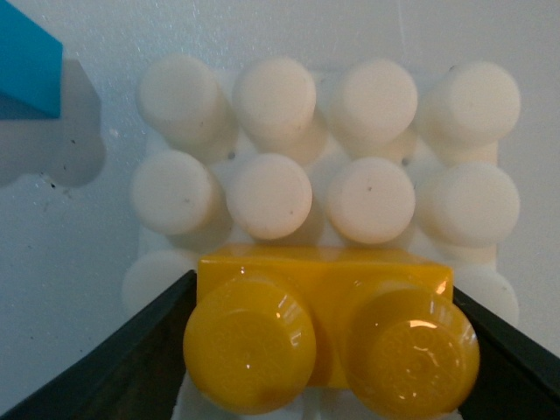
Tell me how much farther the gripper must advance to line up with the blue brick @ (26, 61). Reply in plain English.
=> Ignoring sideways offset, the blue brick @ (26, 61) is ahead of the fingertips along the approach axis by 0.042 m.
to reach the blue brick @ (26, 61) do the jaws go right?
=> no
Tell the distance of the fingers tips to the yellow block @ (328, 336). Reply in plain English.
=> The yellow block @ (328, 336) sits 0.023 m from the gripper's fingertips.
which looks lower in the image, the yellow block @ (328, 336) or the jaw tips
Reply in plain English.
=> The yellow block @ (328, 336) is lower in the image.
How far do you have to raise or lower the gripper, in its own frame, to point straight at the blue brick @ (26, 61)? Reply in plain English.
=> In the gripper's own frame, the blue brick @ (26, 61)'s up/down displacement from the approach line is 0.057 m up.
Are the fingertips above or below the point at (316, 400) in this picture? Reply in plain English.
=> The fingertips appear above the point at (316, 400) in the picture.
